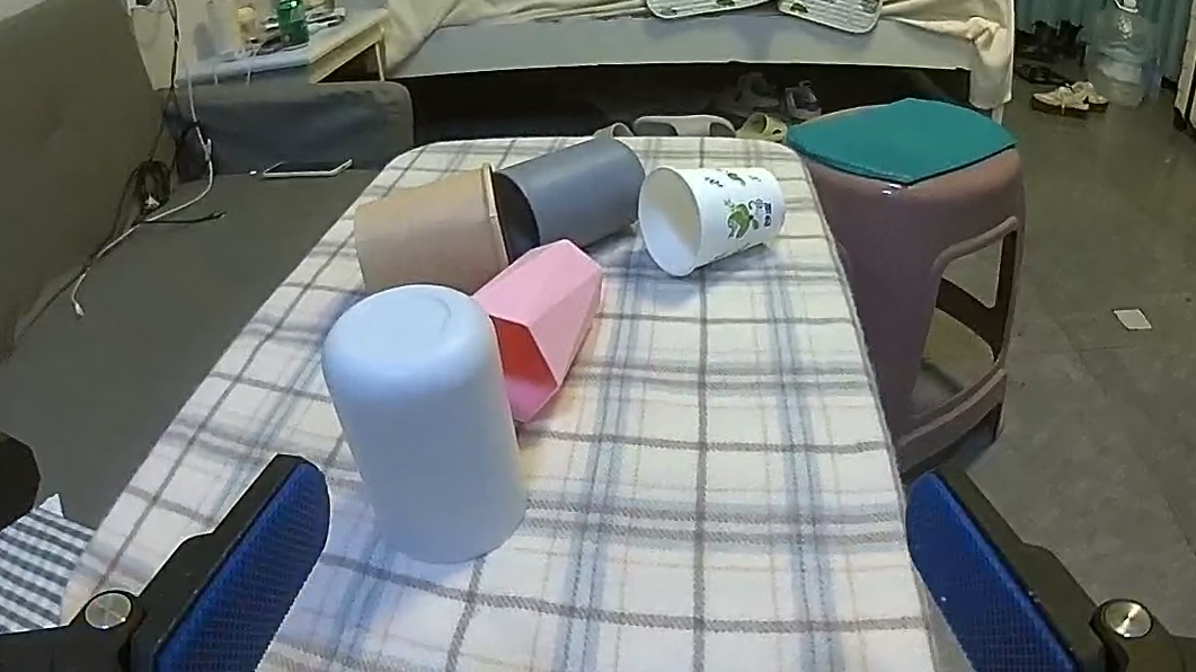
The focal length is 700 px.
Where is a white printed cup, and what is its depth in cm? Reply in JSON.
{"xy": [699, 215], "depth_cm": 42.0}
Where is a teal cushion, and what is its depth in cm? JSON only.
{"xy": [912, 139], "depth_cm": 76.7}
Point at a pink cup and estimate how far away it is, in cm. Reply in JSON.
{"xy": [542, 302], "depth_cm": 33.8}
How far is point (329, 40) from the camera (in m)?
1.45
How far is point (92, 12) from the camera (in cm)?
95.2
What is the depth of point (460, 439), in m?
0.24
